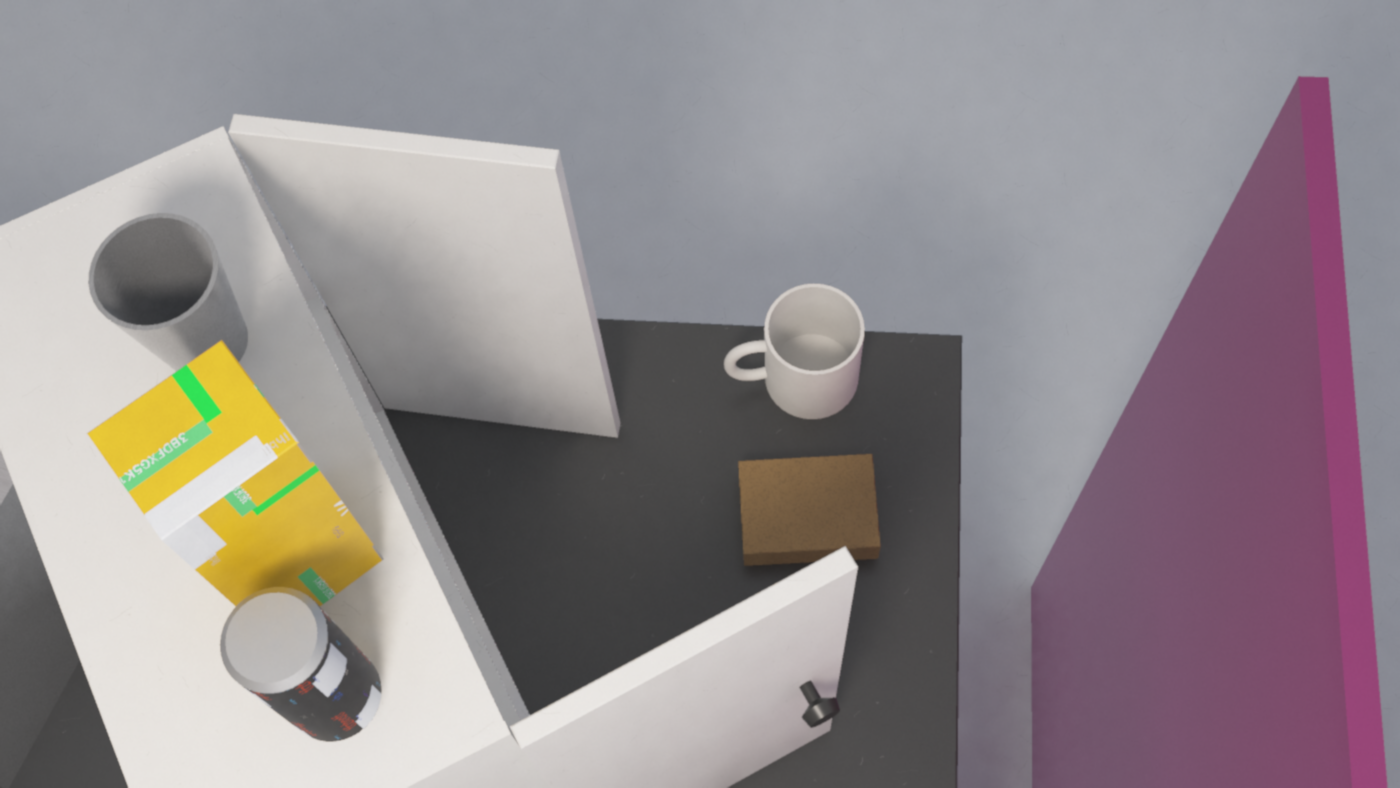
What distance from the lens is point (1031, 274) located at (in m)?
2.500

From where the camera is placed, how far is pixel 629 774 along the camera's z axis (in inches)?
45.25

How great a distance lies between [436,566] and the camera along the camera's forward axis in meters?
1.226

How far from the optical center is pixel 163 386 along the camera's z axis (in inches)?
32.07

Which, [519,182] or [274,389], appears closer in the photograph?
[274,389]

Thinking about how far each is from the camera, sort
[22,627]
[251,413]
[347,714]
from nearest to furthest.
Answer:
1. [251,413]
2. [347,714]
3. [22,627]

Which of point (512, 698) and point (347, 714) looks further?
point (512, 698)

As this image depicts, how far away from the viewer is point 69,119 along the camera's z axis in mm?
2664

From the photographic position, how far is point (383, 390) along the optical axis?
1496 millimetres

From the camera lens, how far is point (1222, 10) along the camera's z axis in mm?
2660

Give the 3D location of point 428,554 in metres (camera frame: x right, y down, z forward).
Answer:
(-0.197, 0.116, 1.230)

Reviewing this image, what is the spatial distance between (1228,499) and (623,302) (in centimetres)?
134.7

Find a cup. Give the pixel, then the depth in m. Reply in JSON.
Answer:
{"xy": [165, 286], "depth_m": 1.013}

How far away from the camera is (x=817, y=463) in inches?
57.79

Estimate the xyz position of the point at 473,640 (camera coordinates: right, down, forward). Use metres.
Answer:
(-0.161, 0.175, 1.204)

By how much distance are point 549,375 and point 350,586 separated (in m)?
0.454

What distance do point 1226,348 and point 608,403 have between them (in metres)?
0.504

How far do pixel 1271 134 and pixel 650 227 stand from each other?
1430mm
